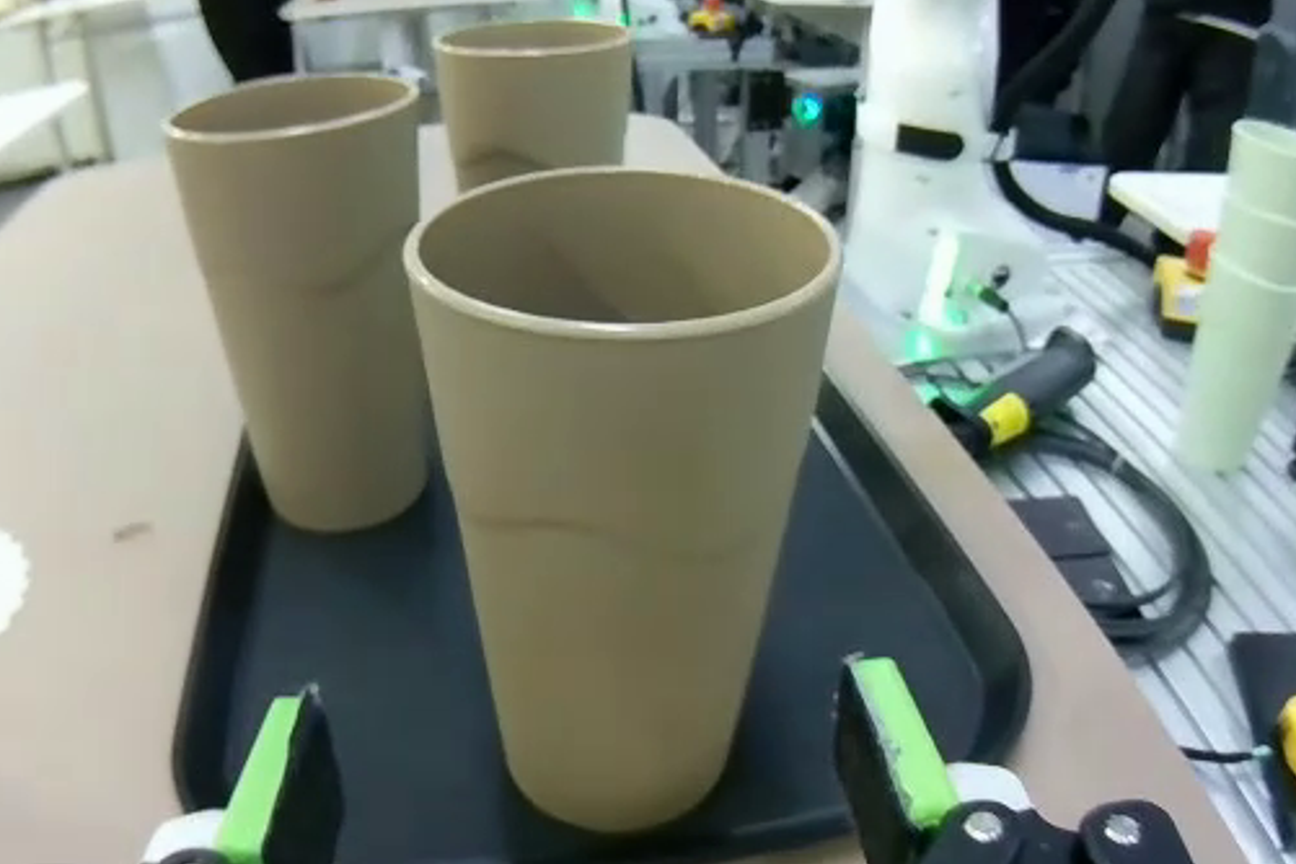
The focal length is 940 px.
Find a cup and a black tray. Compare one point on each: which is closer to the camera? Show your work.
Cup: at (598, 329), depth: about 14.8 cm
Black tray: at (363, 614), depth: about 31.6 cm
Depths: 14.8 < 31.6
Answer: cup
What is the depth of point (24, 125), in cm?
112.3
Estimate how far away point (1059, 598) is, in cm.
29.9
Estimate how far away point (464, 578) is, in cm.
33.1
